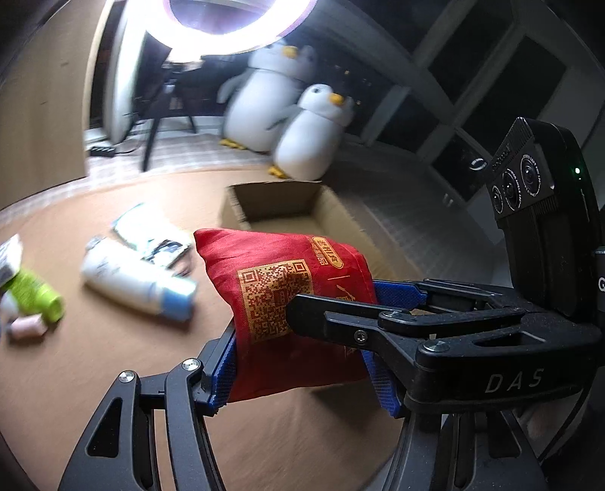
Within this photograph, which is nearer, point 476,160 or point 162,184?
point 162,184

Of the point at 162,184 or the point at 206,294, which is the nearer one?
the point at 206,294

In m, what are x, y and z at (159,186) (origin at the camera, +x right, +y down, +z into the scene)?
(-0.229, -0.112, 0.307)

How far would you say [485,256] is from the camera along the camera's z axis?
2.831ft

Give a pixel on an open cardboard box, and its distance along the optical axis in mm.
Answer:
[333,223], 372 mm

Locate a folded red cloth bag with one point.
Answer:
[283,300]

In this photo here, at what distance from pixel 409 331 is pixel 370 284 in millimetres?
69

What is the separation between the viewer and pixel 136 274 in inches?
7.62

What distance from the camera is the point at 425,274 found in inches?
18.94

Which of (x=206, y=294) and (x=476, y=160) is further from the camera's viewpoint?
(x=476, y=160)

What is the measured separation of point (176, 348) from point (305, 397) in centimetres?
14.6

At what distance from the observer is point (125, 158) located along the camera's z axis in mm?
310

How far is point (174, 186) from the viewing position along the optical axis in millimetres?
321

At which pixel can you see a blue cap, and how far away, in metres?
(178, 298), 0.204 metres

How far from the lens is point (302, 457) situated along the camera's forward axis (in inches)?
6.90

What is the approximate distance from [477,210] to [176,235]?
5.335ft

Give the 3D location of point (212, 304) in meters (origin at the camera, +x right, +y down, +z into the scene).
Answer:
(-0.103, 0.053, 0.245)

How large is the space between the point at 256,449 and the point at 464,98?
5.896 ft

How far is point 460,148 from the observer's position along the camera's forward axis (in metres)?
1.178

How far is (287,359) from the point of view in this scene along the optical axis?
0.345ft

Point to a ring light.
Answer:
(235, 22)

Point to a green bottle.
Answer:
(34, 295)
